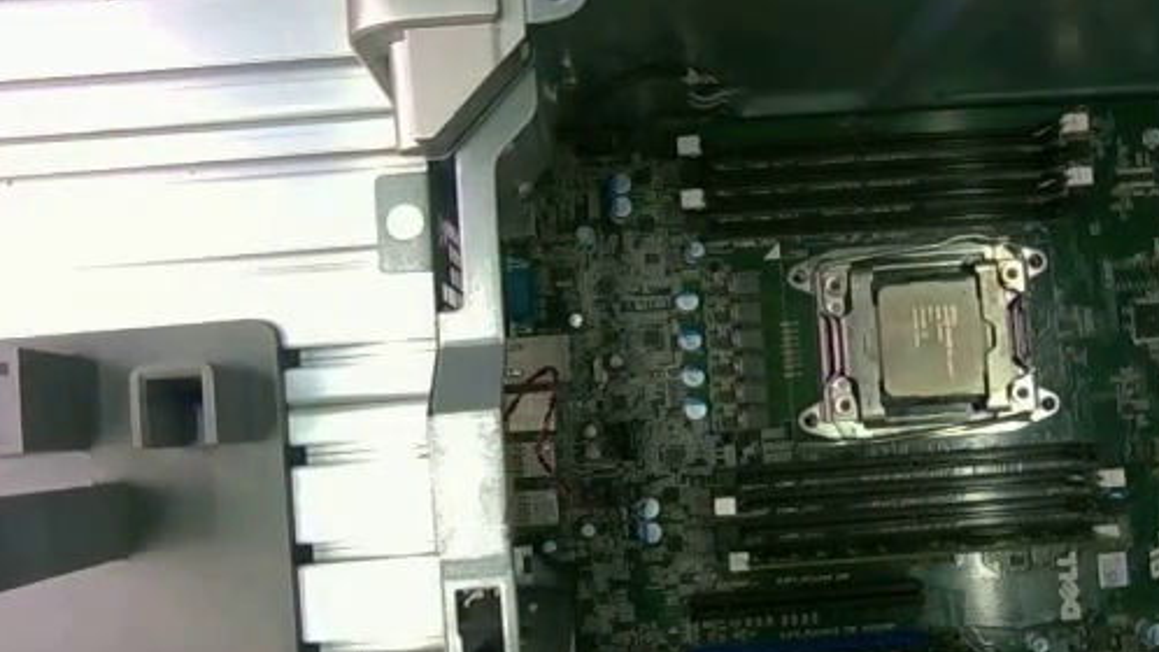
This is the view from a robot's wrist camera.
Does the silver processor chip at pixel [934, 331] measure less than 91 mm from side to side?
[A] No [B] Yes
[B]
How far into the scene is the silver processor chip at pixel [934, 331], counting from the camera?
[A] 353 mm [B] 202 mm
[A]
